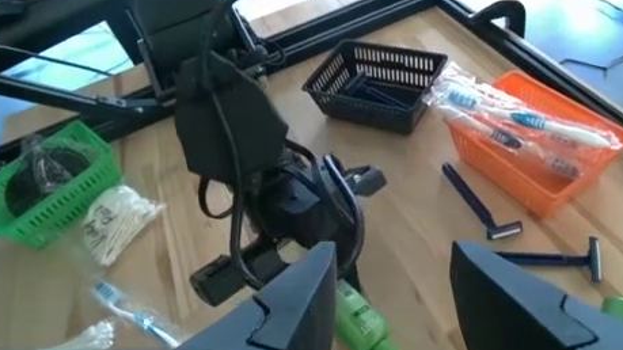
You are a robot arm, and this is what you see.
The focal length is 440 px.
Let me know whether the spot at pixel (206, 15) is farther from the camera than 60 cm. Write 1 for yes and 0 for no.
0

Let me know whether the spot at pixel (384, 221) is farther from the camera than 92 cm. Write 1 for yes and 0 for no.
0

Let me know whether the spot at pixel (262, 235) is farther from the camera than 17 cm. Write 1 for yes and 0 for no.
1

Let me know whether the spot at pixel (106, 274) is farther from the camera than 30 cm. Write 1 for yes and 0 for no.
1

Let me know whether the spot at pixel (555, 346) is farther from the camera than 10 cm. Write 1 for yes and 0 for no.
0

